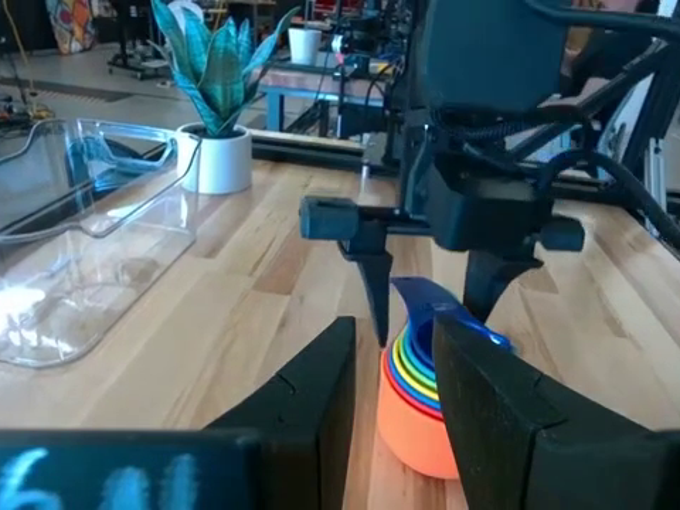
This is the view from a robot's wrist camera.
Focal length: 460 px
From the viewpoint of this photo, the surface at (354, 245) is 27.6 centimetres away.
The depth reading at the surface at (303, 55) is 186.0 centimetres.
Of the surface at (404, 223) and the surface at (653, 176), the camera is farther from the surface at (653, 176).
